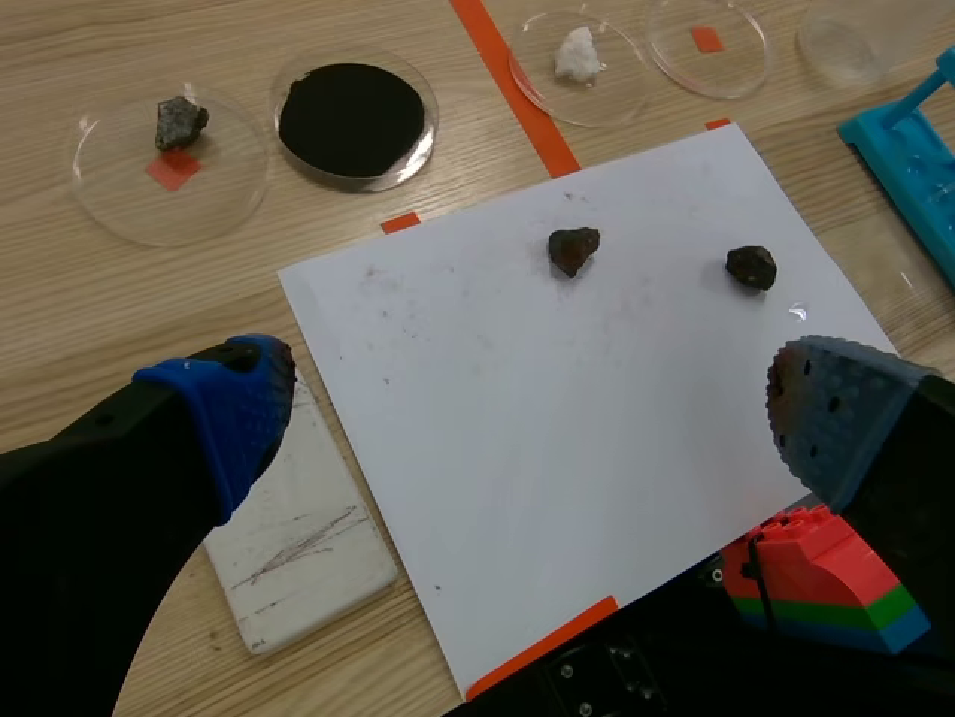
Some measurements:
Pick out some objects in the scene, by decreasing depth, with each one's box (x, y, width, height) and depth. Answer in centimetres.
1. clear plastic cup: [798, 0, 157, 84], 41.5 cm
2. clear petri dish: [797, 3, 94, 82], 41.4 cm
3. clear petri dish: [646, 0, 122, 99], 39.6 cm
4. blue plastic stand: [839, 48, 116, 239], 37.4 cm
5. clear petri dish: [510, 10, 138, 117], 36.6 cm
6. white rock: [555, 25, 48, 59], 35.1 cm
7. dark brown rock: [725, 246, 52, 45], 32.1 cm
8. clear petri dish: [270, 46, 169, 147], 32.1 cm
9. black powder: [279, 63, 146, 115], 32.0 cm
10. dark brown rock: [548, 227, 52, 51], 30.4 cm
11. white paper sheet: [281, 127, 611, 563], 28.9 cm
12. clear petri dish: [72, 82, 195, 164], 28.5 cm
13. gray rock: [155, 96, 54, 56], 28.2 cm
14. red toy brick: [722, 506, 176, 102], 24.8 cm

